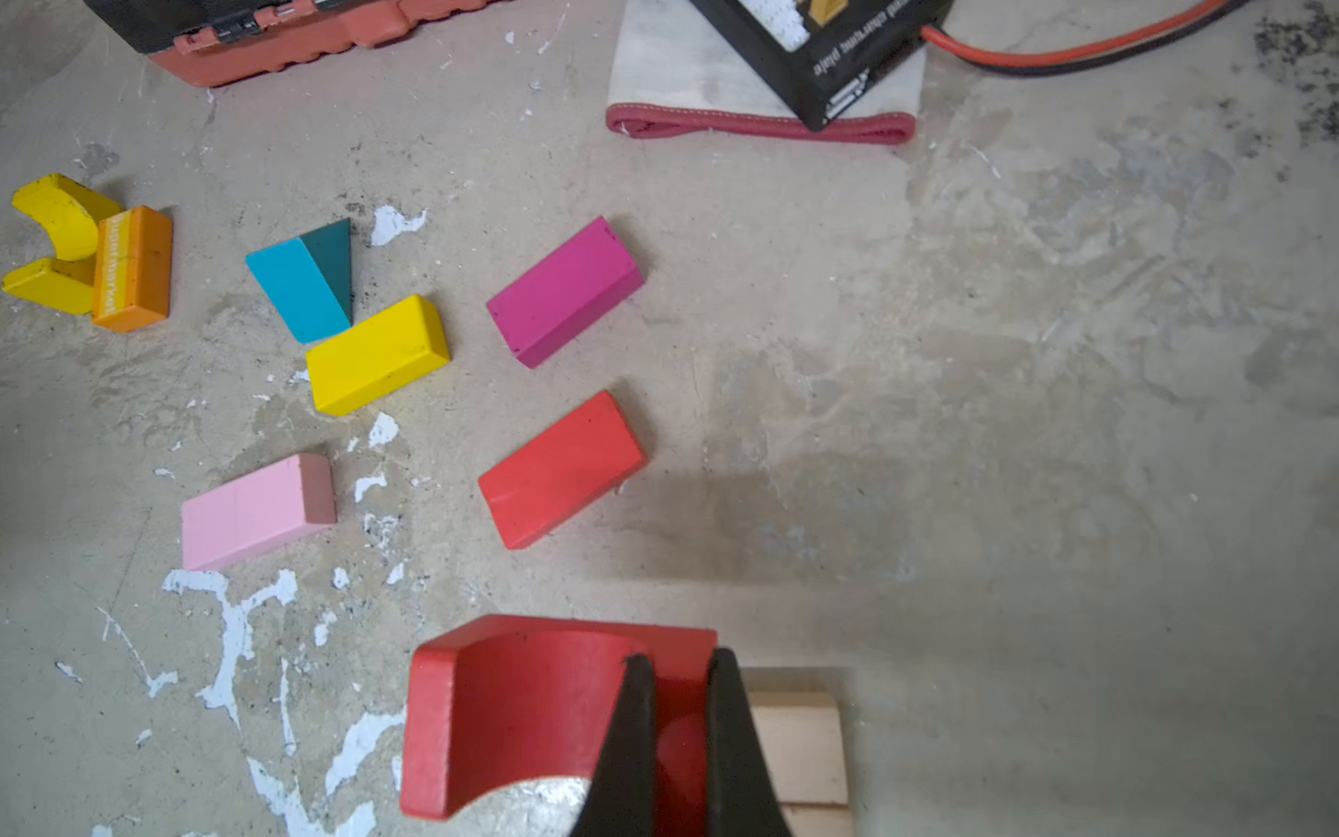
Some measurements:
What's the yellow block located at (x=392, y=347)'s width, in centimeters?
3.1 cm
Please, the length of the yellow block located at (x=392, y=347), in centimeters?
6.1 cm
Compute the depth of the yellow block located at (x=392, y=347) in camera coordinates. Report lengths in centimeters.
20.2 cm
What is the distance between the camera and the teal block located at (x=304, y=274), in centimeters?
21.2 cm
